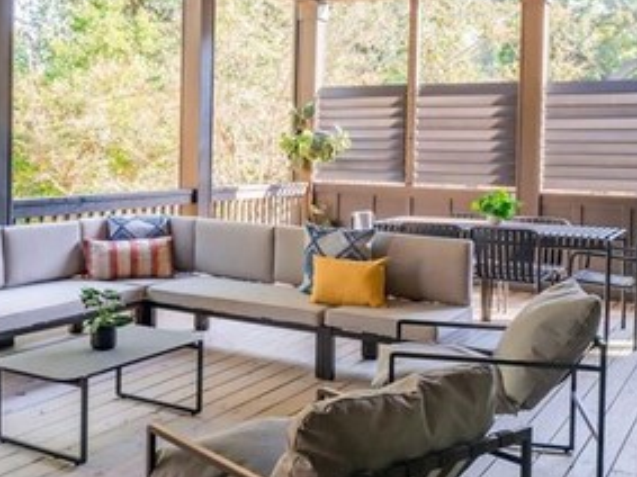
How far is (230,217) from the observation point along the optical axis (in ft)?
26.7

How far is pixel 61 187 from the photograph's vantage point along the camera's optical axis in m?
10.6

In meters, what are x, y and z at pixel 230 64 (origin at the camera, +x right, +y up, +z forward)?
(-1.31, 2.59, 11.70)

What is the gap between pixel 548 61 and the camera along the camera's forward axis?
8.09 metres

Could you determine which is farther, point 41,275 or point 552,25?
point 552,25

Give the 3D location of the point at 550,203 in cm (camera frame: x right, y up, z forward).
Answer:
(221, 36, 809)

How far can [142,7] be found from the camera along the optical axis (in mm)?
11607

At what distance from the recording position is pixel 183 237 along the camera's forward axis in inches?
239

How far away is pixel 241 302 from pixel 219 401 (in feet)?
2.66

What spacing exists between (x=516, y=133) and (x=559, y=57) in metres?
1.27

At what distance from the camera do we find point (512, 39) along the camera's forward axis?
360 inches

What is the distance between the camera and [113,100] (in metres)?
10.9

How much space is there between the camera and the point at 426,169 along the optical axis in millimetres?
8699

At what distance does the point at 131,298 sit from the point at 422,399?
140 inches

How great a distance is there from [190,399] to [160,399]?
0.52 feet

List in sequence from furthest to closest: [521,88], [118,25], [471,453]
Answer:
[118,25], [521,88], [471,453]

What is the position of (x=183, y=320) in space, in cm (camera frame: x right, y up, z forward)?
(-110, -66, 649)

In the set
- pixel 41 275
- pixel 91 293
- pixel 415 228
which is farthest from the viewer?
pixel 415 228

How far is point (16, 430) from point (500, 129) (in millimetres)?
5910

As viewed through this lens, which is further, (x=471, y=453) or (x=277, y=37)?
(x=277, y=37)

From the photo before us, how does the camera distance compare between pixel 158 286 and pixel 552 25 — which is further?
pixel 552 25

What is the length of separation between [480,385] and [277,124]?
405 inches

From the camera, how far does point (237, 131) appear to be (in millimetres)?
11832
